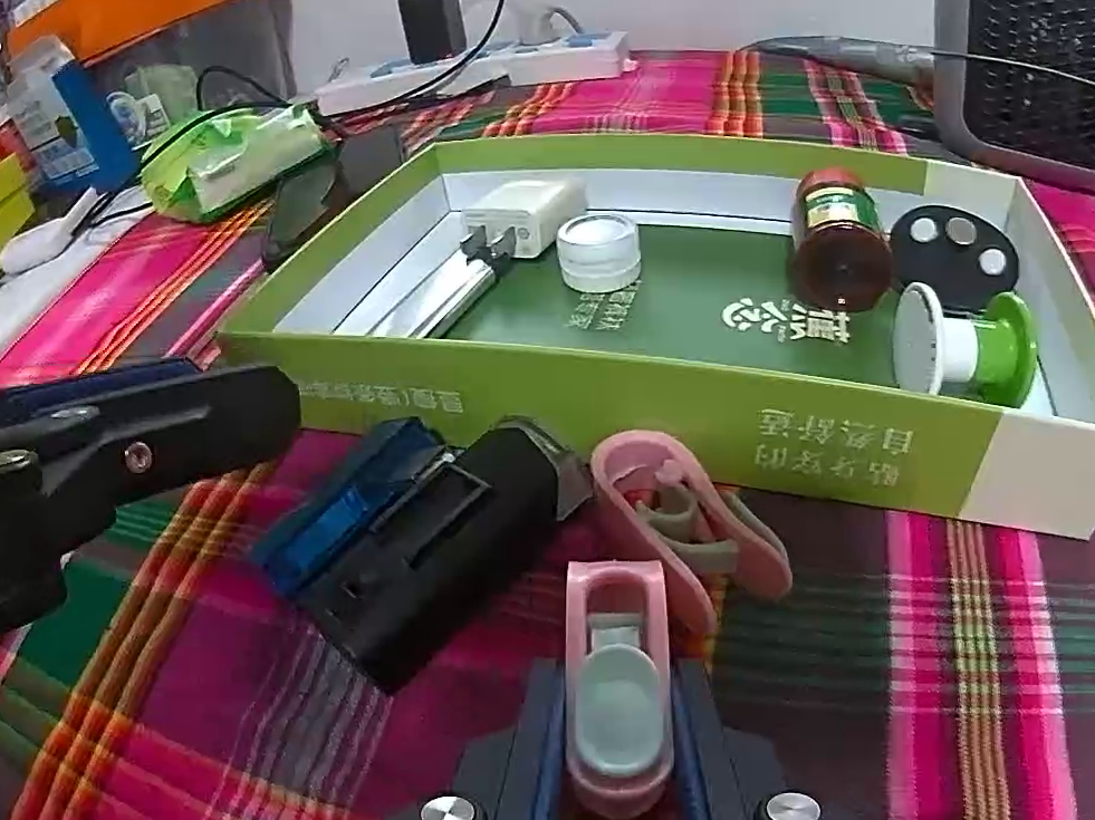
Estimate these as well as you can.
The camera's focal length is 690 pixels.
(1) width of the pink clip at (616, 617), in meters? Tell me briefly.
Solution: Somewhere near 0.017 metres.
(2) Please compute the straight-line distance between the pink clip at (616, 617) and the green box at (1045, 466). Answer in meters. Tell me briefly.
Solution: Close to 0.098 metres.
